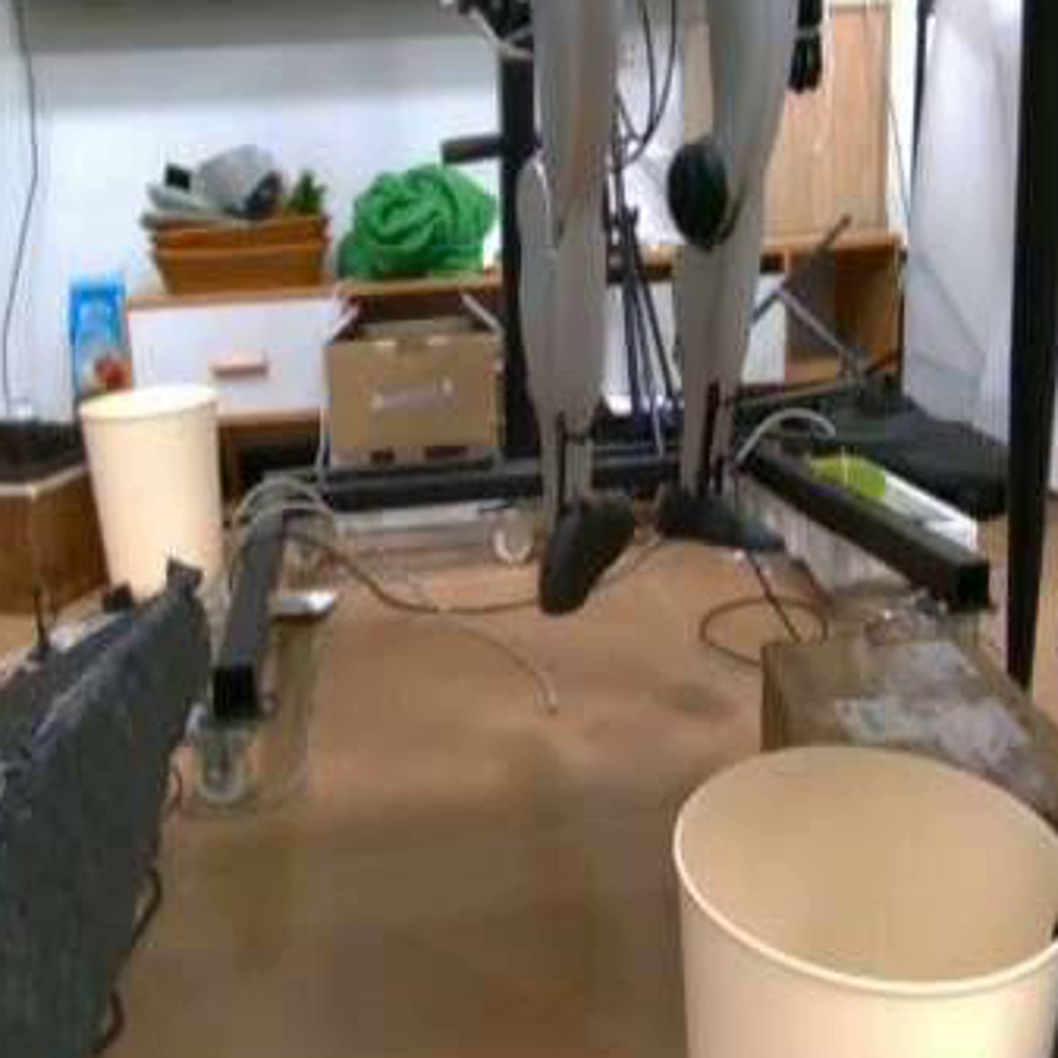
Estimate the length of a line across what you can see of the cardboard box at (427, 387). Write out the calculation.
Physical span ≈ 34.1 cm
Edges: (331, 393), (497, 383)
Span in the image = √((497 - 331)² + (393 - 383)²) = 166 px
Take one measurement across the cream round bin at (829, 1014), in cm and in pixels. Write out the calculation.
Physical span ≈ 19.0 cm
Edges: (689, 1014), (1056, 1014)
Span in the image = 1056 - 689 = 367 px
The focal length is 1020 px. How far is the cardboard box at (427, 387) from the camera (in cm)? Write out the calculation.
Distance = focal length · physical span / span in the image = 1020 · 34.1 / 166 = 209.5 cm
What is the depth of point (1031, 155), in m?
0.98
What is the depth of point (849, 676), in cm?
91.9
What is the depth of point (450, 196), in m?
2.26
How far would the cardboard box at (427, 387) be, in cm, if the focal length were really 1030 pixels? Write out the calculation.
Distance = focal length · physical span / span in the image = 1030 · 34.1 / 166 = 211.6 cm
